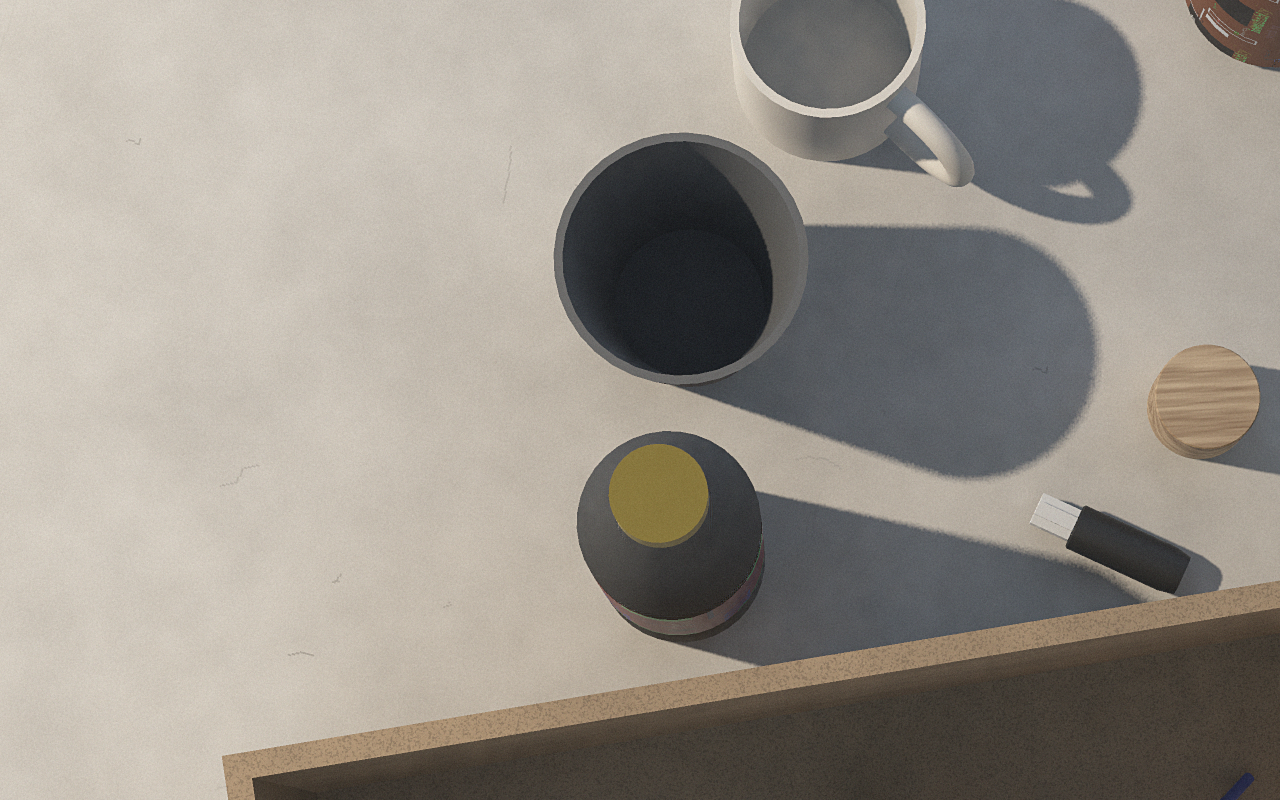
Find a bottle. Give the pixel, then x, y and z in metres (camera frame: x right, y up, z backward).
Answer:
(673, 535), at (0.010, -0.041, -1.188)

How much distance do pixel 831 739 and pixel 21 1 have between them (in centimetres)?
40.2

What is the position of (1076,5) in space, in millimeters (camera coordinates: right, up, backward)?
(159, 144, -1439)

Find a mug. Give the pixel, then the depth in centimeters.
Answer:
(840, 74), 143.5 centimeters

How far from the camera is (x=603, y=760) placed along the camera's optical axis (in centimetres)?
140.8

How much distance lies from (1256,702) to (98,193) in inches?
18.01

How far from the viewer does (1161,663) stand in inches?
55.29

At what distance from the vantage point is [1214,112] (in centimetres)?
143.2

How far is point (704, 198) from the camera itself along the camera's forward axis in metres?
1.391

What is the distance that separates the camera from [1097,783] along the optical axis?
1400 millimetres

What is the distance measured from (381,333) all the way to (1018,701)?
0.265m

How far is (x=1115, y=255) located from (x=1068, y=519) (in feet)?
0.327

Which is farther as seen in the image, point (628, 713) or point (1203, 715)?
point (1203, 715)

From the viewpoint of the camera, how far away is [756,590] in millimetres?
1397

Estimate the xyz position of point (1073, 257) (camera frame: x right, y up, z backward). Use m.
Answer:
(0.157, 0.052, -1.427)

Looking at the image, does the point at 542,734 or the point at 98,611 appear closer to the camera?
the point at 542,734

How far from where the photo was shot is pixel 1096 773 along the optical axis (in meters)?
1.400

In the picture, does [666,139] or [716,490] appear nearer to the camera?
[716,490]

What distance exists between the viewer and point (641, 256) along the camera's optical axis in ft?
4.690
